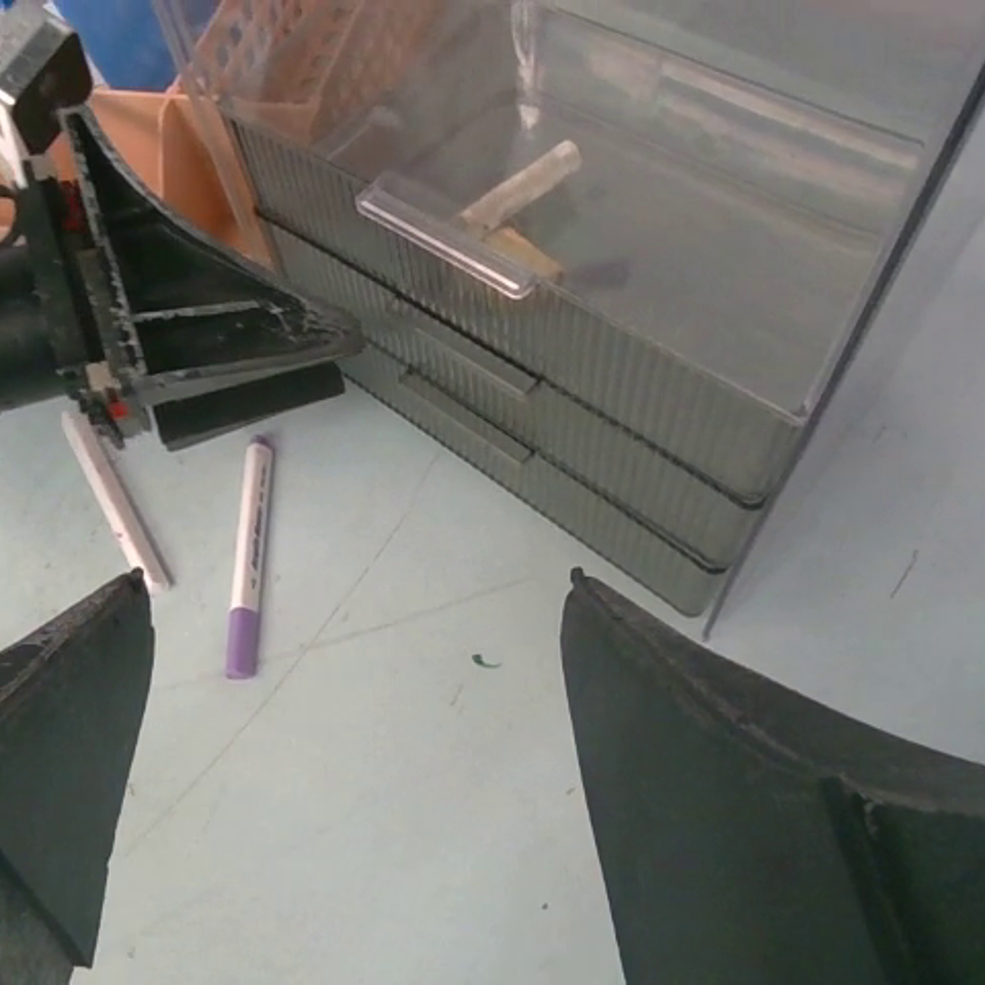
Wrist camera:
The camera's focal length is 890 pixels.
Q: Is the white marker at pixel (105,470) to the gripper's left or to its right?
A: left
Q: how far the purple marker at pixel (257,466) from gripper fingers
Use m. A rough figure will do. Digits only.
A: 0.29
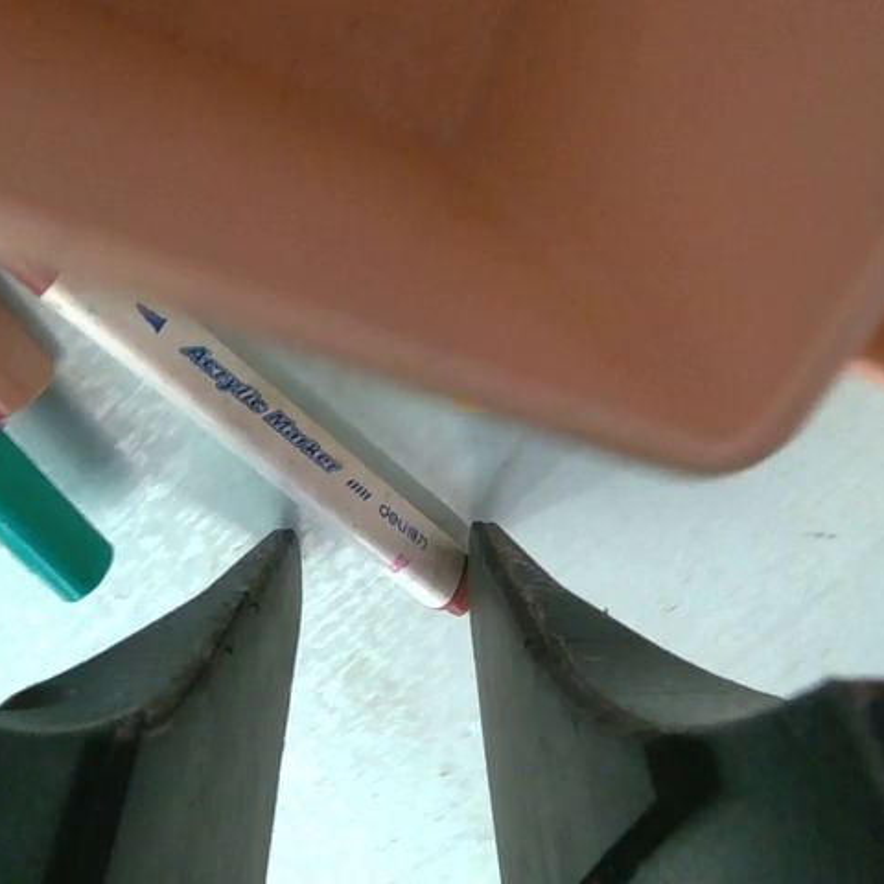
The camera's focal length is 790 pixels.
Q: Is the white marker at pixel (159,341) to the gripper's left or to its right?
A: left
